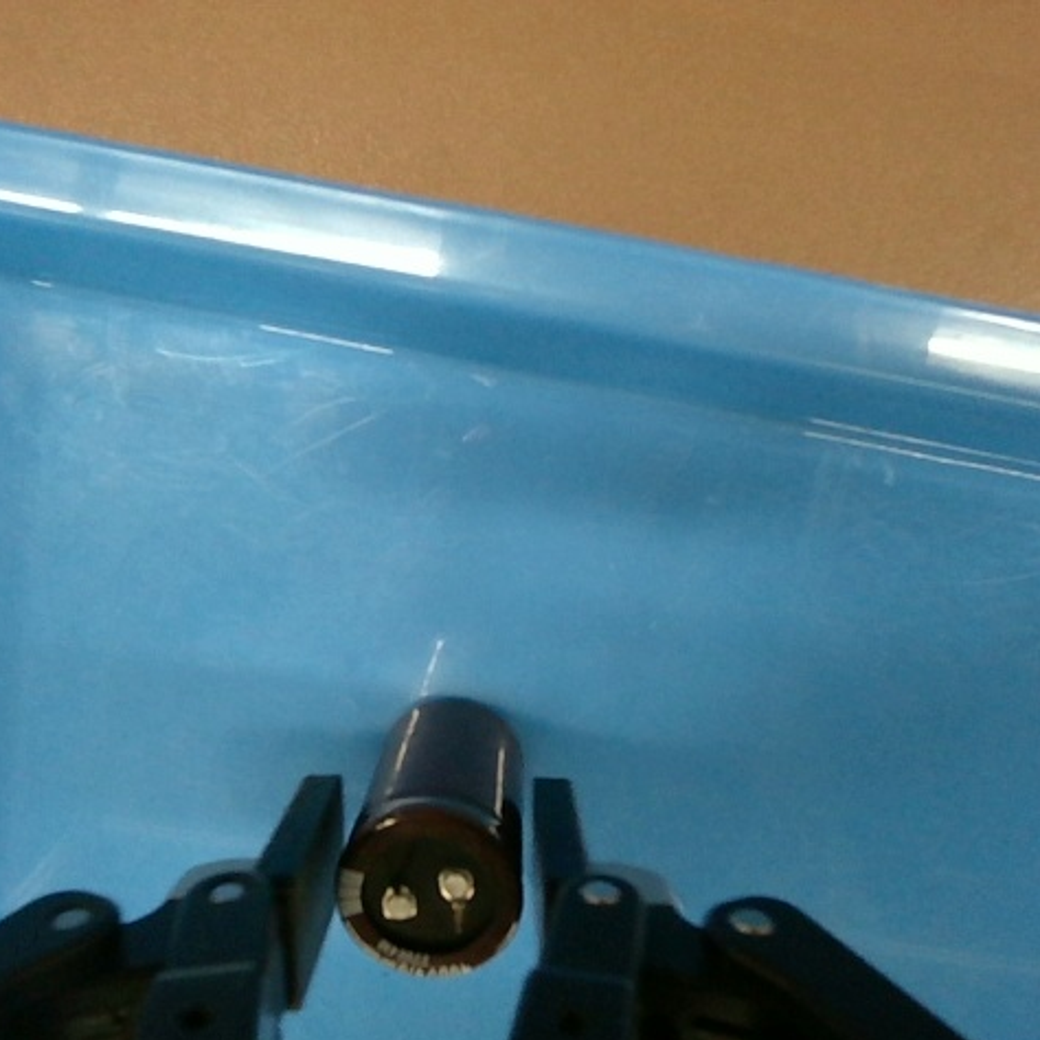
How wide is the capacitor, for grasping purposes? [inches] No need to be exact.
-> 1 in
I'd like the distance from the camera to the capacitor.
A. 1 in
B. 5 in
C. 3 in
-> B.
